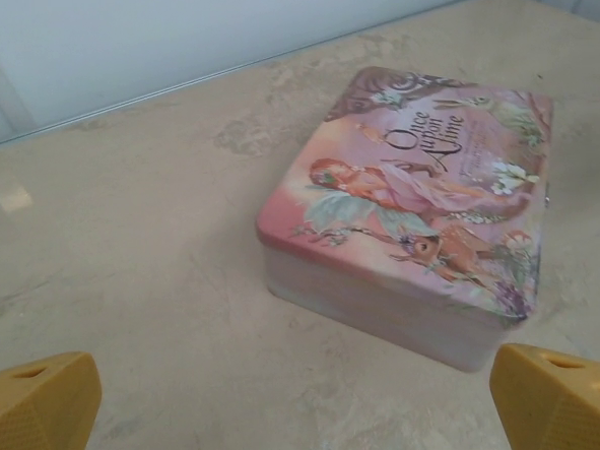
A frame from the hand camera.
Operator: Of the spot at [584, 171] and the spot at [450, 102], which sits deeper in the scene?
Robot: the spot at [584, 171]
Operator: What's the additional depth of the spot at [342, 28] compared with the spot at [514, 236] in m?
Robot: 0.481 m
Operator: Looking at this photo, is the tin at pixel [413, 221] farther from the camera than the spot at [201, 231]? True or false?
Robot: false
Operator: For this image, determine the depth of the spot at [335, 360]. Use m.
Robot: 0.293 m
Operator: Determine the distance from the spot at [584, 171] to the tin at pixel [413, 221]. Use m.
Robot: 0.275 m
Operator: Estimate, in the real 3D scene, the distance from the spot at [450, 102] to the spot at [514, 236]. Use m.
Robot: 0.156 m
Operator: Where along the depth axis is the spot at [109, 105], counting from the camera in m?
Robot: 0.617 m
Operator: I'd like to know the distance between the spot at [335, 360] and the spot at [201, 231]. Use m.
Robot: 0.175 m
